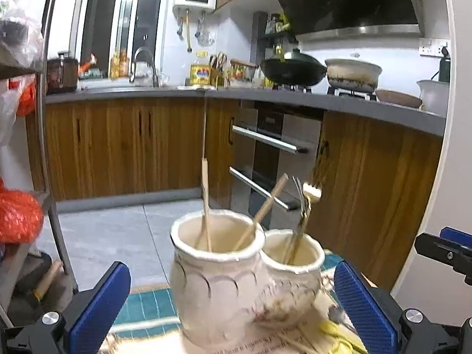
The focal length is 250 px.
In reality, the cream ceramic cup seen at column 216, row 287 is 3.5 inches wide.
